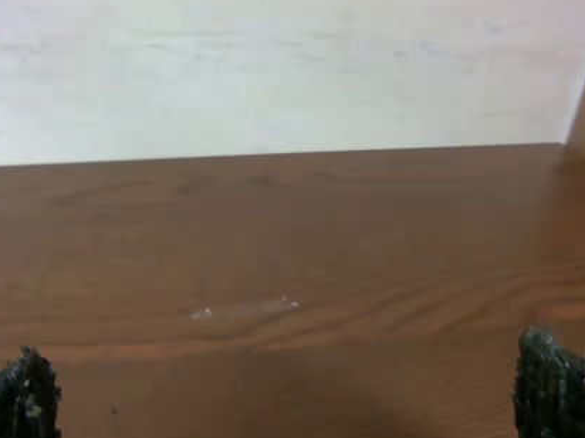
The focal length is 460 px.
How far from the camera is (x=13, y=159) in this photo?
0.563m

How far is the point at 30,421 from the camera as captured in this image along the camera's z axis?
0.082 m

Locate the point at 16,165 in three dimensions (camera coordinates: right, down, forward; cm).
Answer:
(-34.9, -6.8, 56.6)

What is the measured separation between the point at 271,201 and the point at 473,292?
8.87 inches

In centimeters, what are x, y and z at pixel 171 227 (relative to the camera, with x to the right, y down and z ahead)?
(-12.1, 0.8, 45.5)

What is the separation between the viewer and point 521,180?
22.74 inches

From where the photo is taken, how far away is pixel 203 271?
1.297ft

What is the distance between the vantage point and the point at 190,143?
0.596 m

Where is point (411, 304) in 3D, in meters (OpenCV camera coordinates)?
(0.094, 0.068, 0.370)

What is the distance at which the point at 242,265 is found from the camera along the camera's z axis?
404 millimetres

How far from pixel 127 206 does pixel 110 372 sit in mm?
228

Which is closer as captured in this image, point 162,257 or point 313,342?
point 313,342

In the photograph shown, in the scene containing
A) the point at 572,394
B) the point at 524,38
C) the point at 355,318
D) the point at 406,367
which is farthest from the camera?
the point at 524,38

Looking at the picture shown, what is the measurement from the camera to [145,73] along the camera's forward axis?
1.776 feet

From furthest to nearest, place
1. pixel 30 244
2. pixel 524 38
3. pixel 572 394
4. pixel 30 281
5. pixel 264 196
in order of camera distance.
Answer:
pixel 524 38 > pixel 264 196 > pixel 30 244 > pixel 30 281 > pixel 572 394

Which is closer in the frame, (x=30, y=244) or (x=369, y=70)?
(x=30, y=244)

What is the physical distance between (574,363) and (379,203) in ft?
1.437

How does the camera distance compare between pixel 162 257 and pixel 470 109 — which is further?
pixel 470 109

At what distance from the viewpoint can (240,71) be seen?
0.562 m

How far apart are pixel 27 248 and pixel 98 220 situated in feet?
0.234

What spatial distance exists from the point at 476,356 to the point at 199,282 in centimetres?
21.8

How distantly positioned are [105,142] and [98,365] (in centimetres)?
35.1

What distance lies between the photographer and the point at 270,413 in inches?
10.90
